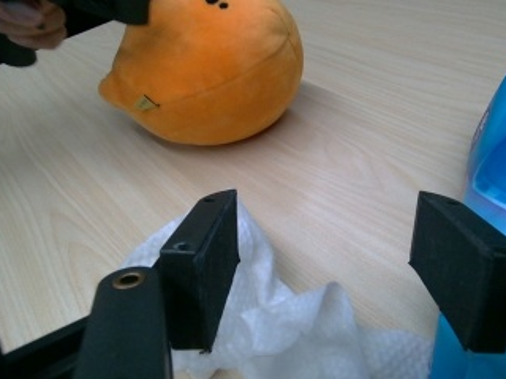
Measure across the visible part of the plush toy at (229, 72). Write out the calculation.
Physical span ≈ 13.6 cm
Edge pixels: (109, 72), (301, 72)
Span in the image = 301 - 109 = 192 px
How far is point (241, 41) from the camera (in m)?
0.22
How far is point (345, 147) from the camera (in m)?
0.26
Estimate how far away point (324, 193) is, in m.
0.23
